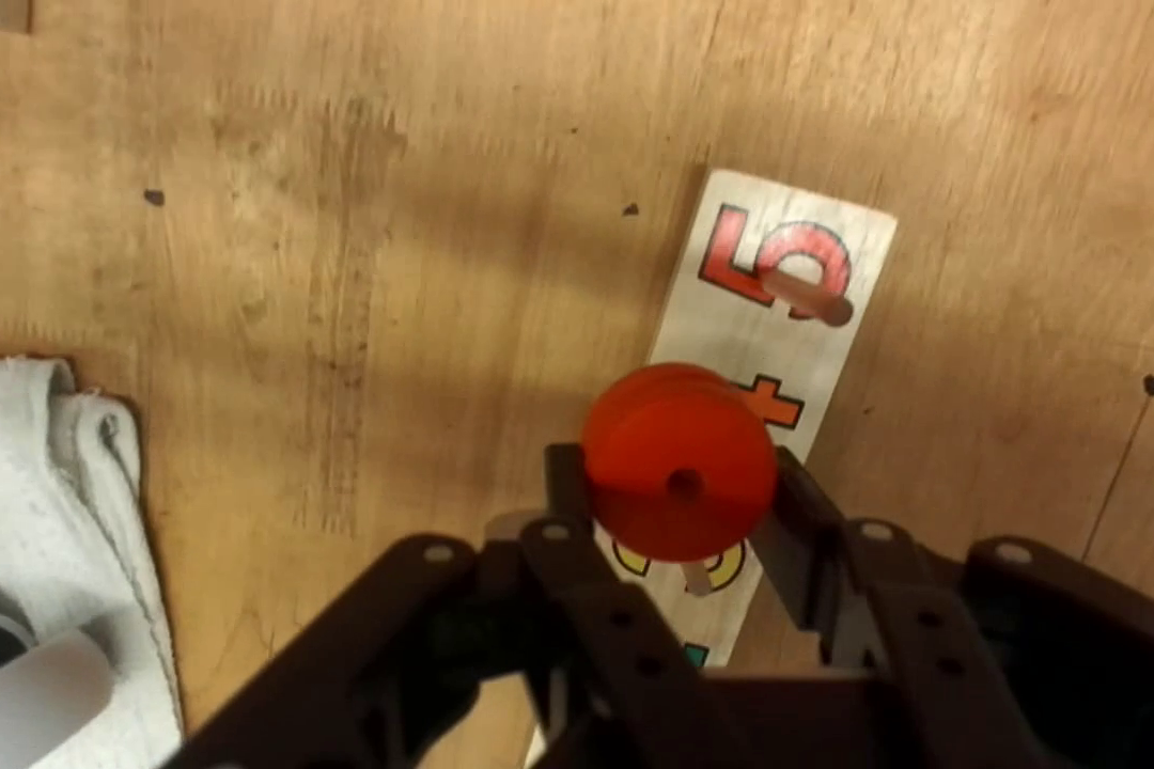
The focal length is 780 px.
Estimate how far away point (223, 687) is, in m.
0.283
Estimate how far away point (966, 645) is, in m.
0.092
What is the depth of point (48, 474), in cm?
24.1
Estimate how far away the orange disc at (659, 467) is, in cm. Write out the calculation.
Physical size ≈ 3.5 cm
Edge pixels: (588, 480), (773, 447)
Size in pixels = √((773 − 588)² + (480 − 447)²) = 188 px
Distance = focal length × physical size / size in pixels = 780 × 3.5 / 188 = 14.5 cm
